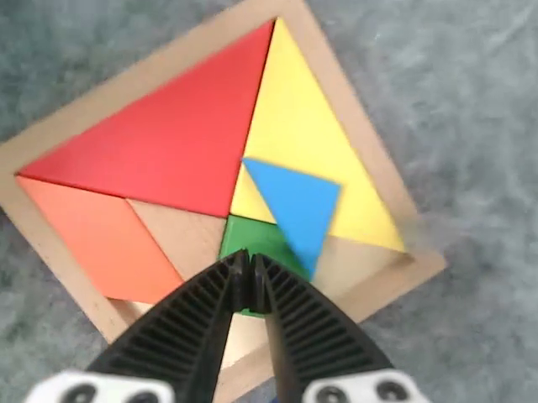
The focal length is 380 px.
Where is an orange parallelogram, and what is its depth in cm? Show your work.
Pixel: (101, 235)
Edges: (71, 252), (132, 208)
Span in pixels = sqrt((132 - 71)^2 + (252 - 208)^2) = 75 px
Real span: about 2.5 cm
Depth = focal length * real span / span in pixels = 380 * 2.5 / 75 = 12.7 cm
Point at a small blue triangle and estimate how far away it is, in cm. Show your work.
Pixel: (298, 206)
Edges: (276, 219), (339, 184)
Span in pixels = sqrt((339 - 276)^2 + (219 - 184)^2) = 72 px
Real span: about 2.6 cm
Depth = focal length * real span / span in pixels = 380 * 2.6 / 72 = 13.7 cm
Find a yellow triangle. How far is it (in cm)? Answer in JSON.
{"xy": [294, 126], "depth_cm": 13.5}
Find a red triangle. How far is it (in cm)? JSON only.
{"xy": [176, 143], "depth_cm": 13.0}
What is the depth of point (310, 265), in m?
0.142
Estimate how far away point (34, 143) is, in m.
0.124
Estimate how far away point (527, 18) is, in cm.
14.8
